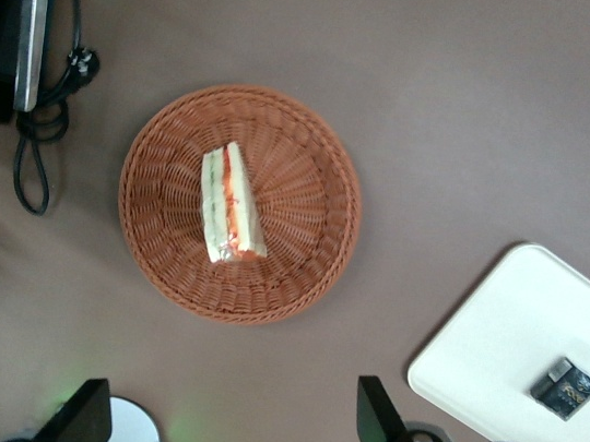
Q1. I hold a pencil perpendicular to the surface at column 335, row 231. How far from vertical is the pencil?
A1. 62°

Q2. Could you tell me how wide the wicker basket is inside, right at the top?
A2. 11 in

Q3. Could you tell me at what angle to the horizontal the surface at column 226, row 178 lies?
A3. 44°

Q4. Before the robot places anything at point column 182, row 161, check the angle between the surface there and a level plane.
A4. 5°

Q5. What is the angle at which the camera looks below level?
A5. 77°

